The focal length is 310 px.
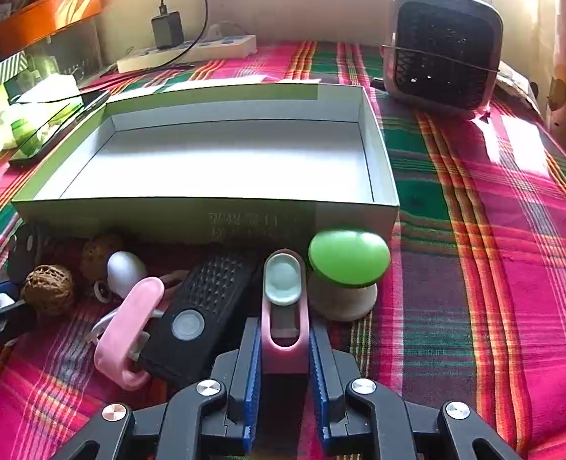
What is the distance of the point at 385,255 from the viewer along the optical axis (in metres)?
0.120

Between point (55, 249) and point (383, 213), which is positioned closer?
point (383, 213)

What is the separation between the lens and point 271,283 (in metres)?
0.119

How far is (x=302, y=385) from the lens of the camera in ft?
0.374

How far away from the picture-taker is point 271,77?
0.348 meters

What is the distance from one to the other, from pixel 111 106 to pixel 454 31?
1.100 ft

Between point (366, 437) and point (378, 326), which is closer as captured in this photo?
point (366, 437)

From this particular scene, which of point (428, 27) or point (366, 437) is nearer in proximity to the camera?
point (366, 437)

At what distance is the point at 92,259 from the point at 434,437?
16.2 cm

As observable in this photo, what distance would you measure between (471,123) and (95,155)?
1.246ft

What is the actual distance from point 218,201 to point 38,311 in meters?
0.131

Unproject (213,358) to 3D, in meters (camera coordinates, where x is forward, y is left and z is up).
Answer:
(0.106, 0.026, -0.047)

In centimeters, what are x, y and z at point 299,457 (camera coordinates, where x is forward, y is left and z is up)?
(9.2, -0.6, -8.4)

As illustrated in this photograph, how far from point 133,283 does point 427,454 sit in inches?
5.29

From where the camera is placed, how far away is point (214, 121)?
0.262 meters

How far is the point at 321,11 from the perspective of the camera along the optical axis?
46.7cm

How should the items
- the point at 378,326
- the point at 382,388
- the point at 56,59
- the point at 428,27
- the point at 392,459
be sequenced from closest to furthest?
the point at 392,459 → the point at 382,388 → the point at 378,326 → the point at 428,27 → the point at 56,59

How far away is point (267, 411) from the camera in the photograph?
10.6 centimetres

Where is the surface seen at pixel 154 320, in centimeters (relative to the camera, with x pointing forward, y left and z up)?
(12.2, 5.6, -3.8)

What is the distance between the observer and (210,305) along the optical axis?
4.59 inches

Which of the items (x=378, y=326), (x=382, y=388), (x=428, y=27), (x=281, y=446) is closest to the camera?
(x=382, y=388)

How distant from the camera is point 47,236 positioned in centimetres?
17.7
